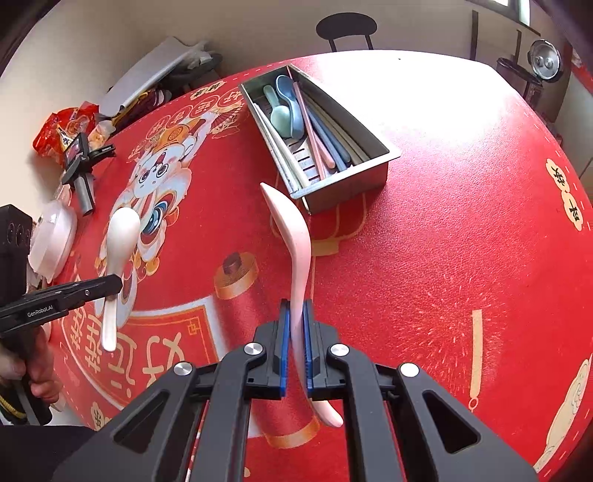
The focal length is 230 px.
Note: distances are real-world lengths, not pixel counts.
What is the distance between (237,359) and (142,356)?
0.212 metres

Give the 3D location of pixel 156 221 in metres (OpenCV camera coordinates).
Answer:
(-0.190, -0.034, 0.270)

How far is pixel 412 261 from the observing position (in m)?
0.166

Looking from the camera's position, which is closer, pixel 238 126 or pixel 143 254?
pixel 143 254

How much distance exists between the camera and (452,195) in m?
0.177

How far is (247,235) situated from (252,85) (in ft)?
0.901

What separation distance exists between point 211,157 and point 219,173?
0.148 ft

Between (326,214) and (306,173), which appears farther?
(306,173)

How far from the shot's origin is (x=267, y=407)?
5.82 inches

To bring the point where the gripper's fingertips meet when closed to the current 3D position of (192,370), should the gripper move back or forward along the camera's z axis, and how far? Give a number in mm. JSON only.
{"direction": "back", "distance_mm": 64}

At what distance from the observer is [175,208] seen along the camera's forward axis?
0.268 metres

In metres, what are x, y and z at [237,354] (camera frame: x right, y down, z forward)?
(-0.021, 0.040, 0.076)

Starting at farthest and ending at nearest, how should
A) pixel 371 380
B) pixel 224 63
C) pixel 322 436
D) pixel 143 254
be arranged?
pixel 224 63 > pixel 143 254 > pixel 322 436 > pixel 371 380

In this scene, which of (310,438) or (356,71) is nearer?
(310,438)

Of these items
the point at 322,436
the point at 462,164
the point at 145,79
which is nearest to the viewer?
the point at 322,436

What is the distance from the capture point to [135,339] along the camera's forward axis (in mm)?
205

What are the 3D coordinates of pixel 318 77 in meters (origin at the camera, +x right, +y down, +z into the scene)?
(0.042, -0.298, 0.321)

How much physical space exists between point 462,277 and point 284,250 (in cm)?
15.6

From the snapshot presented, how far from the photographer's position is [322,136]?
0.235m

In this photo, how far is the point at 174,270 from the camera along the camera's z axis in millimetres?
226

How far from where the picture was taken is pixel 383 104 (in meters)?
0.251

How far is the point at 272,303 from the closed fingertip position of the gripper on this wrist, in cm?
5.9

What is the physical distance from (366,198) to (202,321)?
0.190 m

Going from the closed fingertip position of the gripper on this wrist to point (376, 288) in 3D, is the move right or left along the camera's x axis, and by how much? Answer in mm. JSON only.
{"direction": "right", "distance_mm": 62}

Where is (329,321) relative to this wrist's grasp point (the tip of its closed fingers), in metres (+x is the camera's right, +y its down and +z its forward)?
(0.025, 0.020, 0.036)

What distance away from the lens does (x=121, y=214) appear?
0.182 metres

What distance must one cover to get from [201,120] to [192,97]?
0.591 ft
